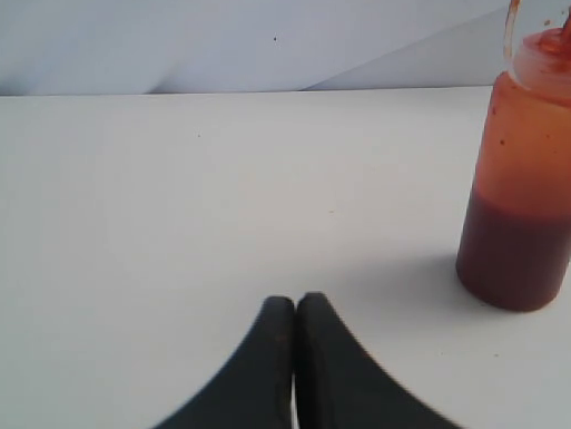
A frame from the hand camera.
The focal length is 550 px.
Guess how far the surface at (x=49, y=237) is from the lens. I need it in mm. ~446mm
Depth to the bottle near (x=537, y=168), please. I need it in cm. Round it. ~32cm
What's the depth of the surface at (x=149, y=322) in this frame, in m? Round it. ~0.37m
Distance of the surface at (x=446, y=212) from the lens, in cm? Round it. ~47cm
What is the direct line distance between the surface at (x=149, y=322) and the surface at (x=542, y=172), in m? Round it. ~0.26m
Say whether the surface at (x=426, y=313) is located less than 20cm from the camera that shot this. no
